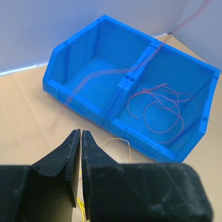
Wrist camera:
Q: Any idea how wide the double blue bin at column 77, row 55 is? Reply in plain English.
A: The double blue bin at column 77, row 55: about 11.8 in.
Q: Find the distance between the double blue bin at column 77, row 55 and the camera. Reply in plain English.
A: 16.7 in from the camera.
